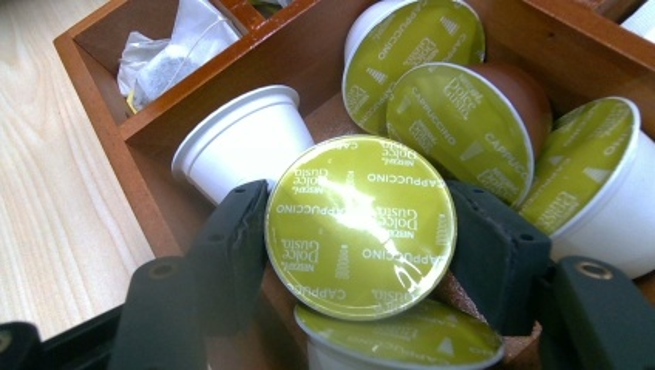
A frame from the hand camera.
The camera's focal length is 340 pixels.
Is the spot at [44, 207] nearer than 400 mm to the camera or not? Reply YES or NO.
YES.
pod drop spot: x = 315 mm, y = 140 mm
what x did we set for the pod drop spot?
The drop spot x is 315 mm.
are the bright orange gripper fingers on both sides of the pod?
There's a finger on each side, but they're black, not orange.
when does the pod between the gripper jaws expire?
Can't tell the expiry date from this photo.
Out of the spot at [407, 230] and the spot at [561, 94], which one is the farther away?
spot at [561, 94]
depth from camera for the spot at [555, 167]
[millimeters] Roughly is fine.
88
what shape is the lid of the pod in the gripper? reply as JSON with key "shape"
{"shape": "circle"}
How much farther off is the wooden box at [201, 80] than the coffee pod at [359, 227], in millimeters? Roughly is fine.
33
